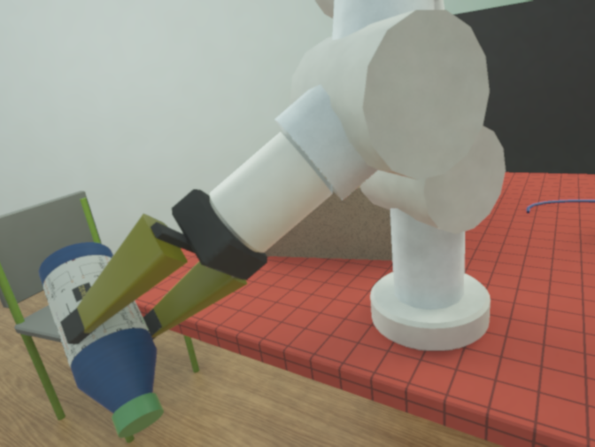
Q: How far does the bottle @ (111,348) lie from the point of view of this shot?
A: About 27.9 centimeters.
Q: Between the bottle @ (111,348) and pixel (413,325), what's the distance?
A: About 27.2 centimeters.
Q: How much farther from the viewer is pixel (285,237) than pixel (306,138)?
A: About 40.6 centimeters.
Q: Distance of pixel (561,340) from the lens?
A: About 38.2 centimeters.
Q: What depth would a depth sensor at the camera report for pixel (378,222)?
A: About 59.2 centimeters.
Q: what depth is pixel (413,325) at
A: About 39.2 centimeters.
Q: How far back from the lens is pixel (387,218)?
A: About 58.5 centimeters.
